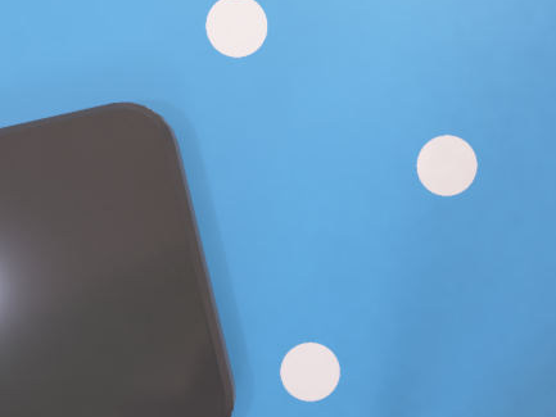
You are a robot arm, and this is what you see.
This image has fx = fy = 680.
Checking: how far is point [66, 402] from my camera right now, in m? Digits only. 0.150
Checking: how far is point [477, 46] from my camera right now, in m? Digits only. 0.152
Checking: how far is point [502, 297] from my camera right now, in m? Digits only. 0.153
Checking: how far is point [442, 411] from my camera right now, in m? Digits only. 0.155
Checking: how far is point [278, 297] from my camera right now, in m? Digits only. 0.156
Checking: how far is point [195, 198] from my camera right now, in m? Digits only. 0.156
